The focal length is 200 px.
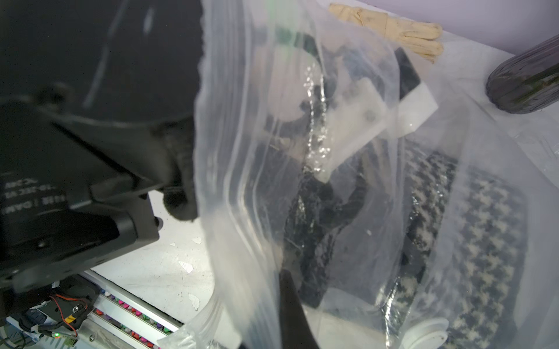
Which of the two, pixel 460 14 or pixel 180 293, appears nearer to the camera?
pixel 180 293

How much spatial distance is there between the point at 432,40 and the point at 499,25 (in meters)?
0.120

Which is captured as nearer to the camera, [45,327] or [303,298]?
[303,298]

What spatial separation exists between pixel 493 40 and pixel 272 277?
66.2cm

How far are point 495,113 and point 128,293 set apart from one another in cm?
78.2

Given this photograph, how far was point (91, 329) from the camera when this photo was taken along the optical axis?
0.348m

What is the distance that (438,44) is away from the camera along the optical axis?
42.2 centimetres

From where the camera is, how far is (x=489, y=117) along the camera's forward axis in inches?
15.12

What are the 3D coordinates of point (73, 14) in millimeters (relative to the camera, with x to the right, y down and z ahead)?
(-43, -31, 41)

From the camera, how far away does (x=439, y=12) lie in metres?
0.421

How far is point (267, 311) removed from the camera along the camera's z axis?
6.8 centimetres

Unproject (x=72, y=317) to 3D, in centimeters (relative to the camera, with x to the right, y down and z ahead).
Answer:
(-35.1, 23.4, 33.6)

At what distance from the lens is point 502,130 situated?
37.4 centimetres

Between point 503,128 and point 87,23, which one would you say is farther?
point 503,128

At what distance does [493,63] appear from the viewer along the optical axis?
41.6 centimetres

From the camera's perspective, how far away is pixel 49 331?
33.5 centimetres
